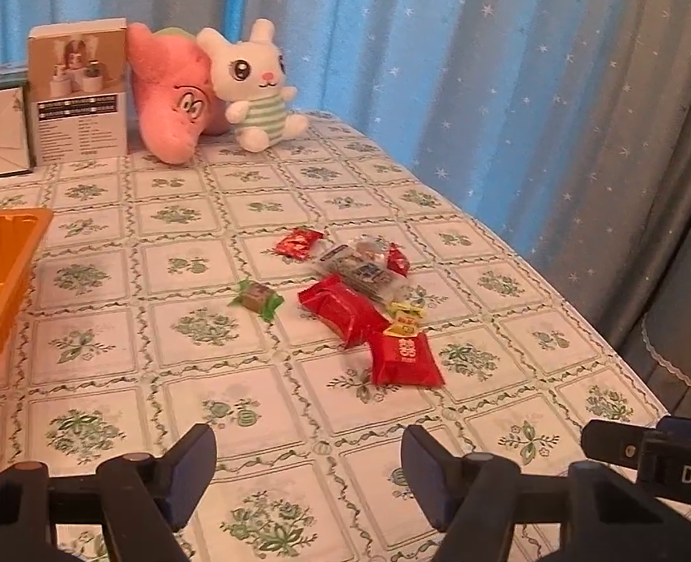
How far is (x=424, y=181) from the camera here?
1.071 meters

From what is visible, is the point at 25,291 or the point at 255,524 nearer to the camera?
the point at 255,524

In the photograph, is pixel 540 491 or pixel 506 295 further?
pixel 506 295

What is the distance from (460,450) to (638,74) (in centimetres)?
107.0

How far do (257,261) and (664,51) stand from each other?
1.078 metres

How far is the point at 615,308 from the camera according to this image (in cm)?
129.7

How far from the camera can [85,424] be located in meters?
0.284

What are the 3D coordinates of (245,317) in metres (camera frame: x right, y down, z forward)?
(-0.081, 0.030, 0.396)

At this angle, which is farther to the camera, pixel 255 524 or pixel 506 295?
pixel 506 295

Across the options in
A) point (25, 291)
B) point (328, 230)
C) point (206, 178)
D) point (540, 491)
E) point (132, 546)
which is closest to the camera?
point (132, 546)

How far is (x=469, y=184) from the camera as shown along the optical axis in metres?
1.050

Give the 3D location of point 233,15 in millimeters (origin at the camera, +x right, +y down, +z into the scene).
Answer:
(-184, -461, 753)

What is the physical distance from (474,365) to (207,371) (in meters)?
0.214

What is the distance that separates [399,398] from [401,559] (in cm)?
12.7

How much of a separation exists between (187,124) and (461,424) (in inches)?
19.59

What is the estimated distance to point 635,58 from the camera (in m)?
0.938

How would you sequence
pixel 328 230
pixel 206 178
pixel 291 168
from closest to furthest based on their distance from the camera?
pixel 328 230, pixel 206 178, pixel 291 168

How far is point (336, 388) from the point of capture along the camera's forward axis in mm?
353

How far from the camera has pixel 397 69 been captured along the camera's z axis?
3.027 ft

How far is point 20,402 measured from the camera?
0.283m

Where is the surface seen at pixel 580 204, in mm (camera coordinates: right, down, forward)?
(602, -202, 1159)

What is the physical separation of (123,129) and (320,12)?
1.346 feet

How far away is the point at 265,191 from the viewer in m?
0.574
